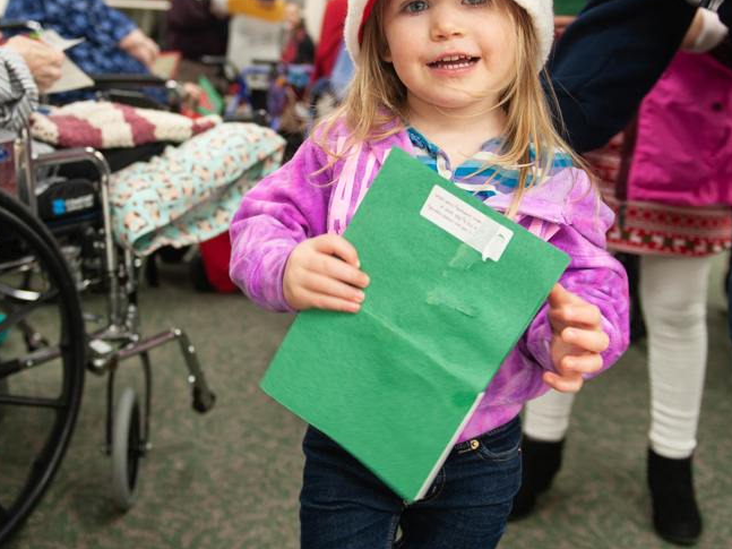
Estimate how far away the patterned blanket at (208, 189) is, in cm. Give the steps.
Opposite edges: (111, 225), (284, 147)
Real span: about 37.4 cm
Span in the image = sqrt((284 - 111)^2 + (225 - 147)^2) = 190 px
Focal length: about 700 px
Distance from the camera = focal length * real span / span in the image = 700 * 37.4 / 190 = 137.8 cm
